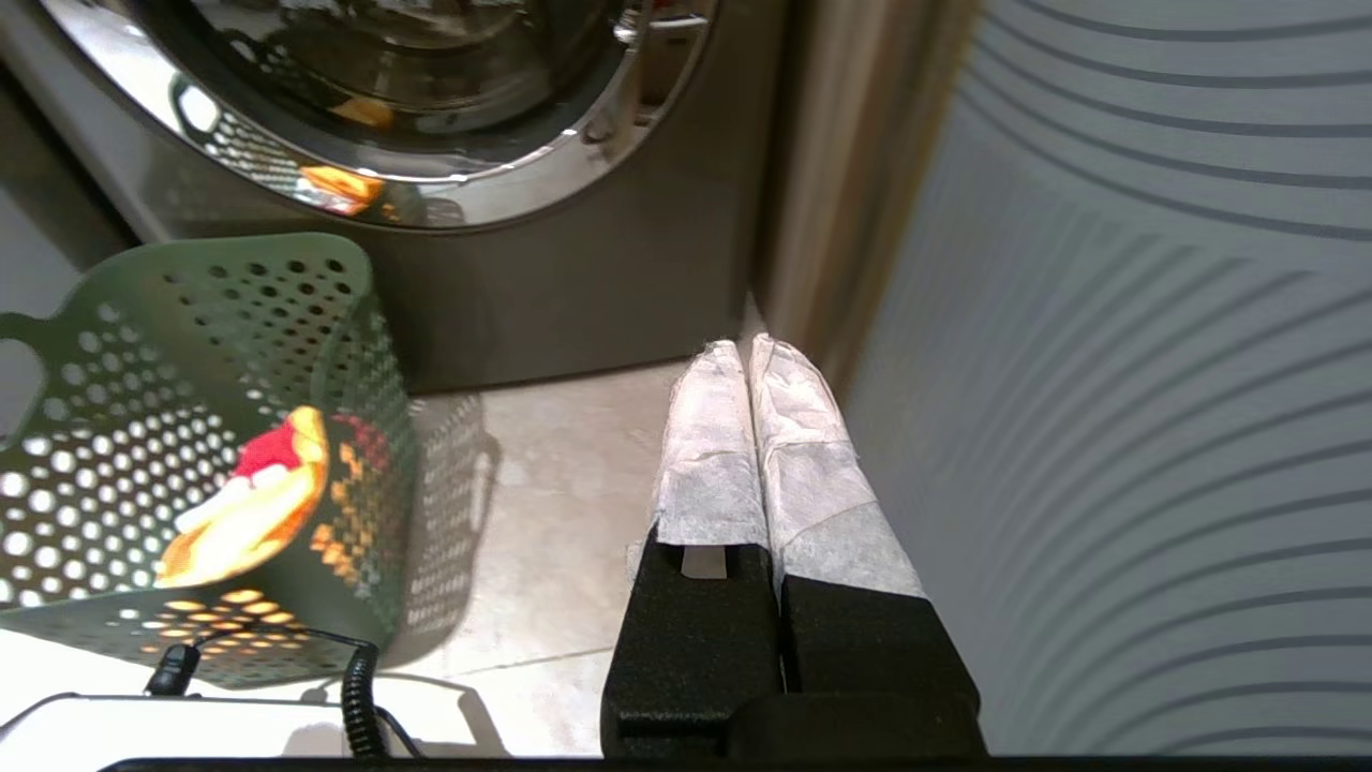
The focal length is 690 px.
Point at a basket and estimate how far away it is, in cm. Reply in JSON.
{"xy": [211, 333], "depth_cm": 78.3}
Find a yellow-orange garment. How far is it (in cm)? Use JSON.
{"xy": [244, 526], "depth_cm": 67.5}
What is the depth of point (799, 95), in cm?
75.5
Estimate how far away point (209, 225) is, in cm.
70.8
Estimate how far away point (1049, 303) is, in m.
0.29
